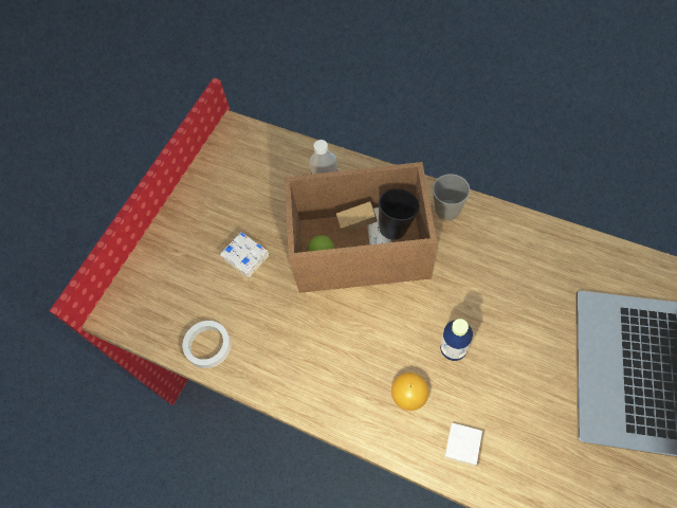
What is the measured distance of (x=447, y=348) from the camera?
122.8 centimetres

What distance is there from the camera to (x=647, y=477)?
1.146m

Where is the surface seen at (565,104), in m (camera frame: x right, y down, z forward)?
(0.910, -0.600, 2.434)

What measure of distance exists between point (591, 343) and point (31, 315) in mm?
1855

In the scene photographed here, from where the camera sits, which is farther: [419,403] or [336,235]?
[336,235]

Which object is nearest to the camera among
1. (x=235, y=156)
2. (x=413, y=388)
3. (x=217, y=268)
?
(x=413, y=388)

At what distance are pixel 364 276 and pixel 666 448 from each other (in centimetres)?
67.5

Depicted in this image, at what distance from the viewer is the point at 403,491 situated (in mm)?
1808

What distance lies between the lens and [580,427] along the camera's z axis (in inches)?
46.66

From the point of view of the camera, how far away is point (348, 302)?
53.29 inches

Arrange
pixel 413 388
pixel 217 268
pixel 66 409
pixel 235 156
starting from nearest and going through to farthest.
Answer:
pixel 413 388, pixel 217 268, pixel 235 156, pixel 66 409

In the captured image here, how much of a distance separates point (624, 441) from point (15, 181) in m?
2.343

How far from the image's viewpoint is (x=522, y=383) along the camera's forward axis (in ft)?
4.080

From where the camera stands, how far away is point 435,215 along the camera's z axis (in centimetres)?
144.1

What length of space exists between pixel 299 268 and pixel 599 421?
666mm

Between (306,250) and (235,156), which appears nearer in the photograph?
(306,250)

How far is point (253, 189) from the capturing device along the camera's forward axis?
4.957 ft

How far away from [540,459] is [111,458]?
135.1cm

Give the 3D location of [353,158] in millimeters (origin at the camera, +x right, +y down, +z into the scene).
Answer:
(39, -242, 1535)

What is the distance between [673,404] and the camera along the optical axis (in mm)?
1191

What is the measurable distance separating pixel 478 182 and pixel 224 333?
1324 millimetres

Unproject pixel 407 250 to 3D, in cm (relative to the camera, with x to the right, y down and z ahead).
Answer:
(14.1, -0.8, 123.3)
